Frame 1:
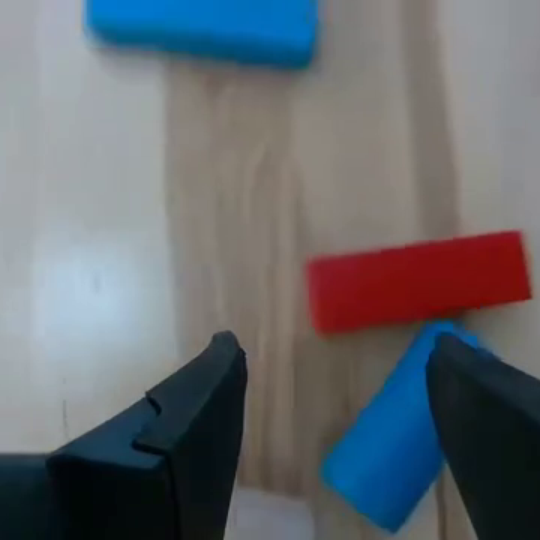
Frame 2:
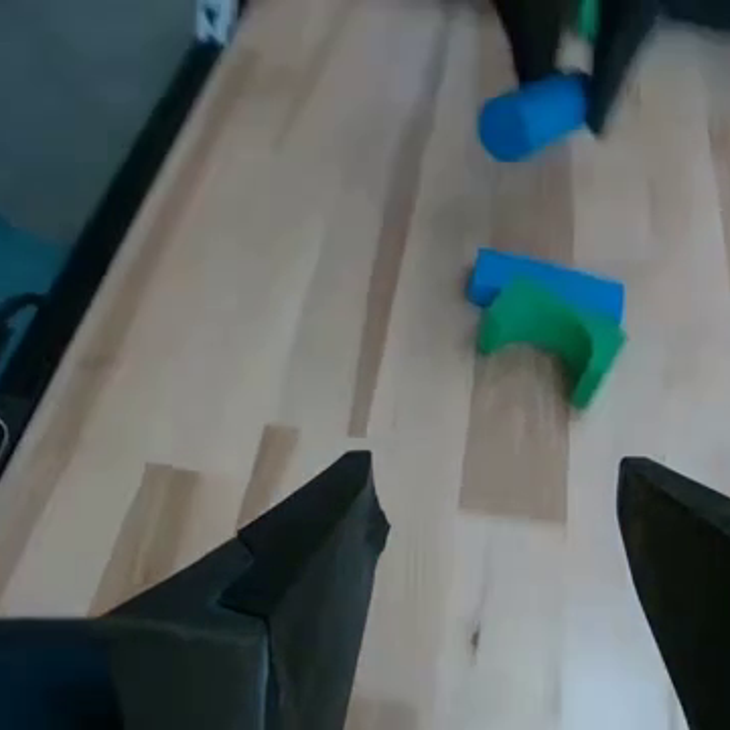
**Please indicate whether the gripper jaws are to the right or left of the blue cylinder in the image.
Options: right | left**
left

